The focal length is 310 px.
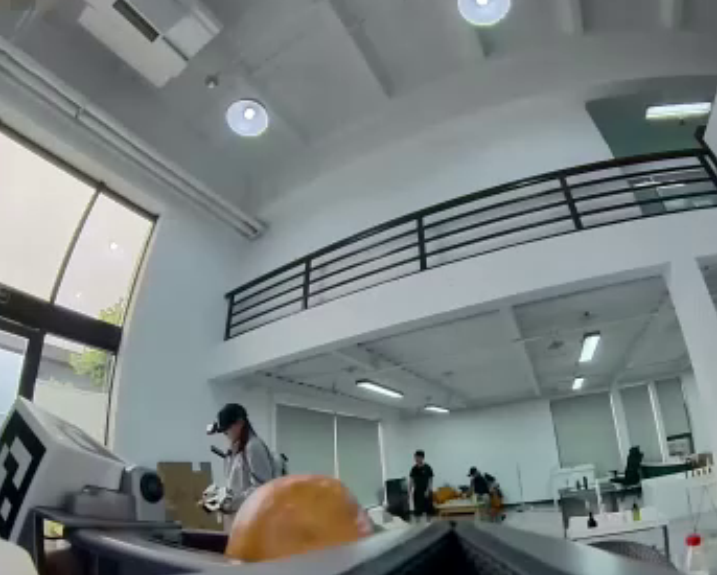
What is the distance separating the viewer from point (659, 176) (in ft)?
6.935

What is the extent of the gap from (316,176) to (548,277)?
3470mm

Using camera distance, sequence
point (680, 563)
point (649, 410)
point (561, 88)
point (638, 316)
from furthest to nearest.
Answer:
point (649, 410)
point (561, 88)
point (638, 316)
point (680, 563)

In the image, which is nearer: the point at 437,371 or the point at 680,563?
the point at 680,563

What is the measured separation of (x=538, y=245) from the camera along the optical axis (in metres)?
2.290

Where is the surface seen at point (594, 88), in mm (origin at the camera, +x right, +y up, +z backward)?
(2499, 2530, -2877)

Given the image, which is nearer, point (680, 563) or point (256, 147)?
point (680, 563)

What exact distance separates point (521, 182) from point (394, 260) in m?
1.479

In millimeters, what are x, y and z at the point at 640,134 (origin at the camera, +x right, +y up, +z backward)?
(3846, 2559, -3399)

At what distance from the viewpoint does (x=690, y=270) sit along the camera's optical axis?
151.4 centimetres

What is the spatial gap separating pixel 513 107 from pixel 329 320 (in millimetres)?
3275

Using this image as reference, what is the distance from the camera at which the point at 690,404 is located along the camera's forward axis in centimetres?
373.8

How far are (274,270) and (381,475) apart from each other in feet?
15.169

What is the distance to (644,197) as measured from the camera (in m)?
2.128

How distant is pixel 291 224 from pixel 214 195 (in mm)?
1224

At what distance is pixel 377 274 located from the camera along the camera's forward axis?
3296mm

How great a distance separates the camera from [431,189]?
3468mm

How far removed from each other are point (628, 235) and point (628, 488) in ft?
17.006

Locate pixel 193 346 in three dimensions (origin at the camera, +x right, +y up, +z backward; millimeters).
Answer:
(-2125, -655, -4012)

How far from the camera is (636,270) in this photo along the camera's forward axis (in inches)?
70.38

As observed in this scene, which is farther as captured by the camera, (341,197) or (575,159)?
(341,197)

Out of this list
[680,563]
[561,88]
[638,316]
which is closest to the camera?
[680,563]

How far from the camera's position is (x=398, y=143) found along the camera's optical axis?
4.070 metres
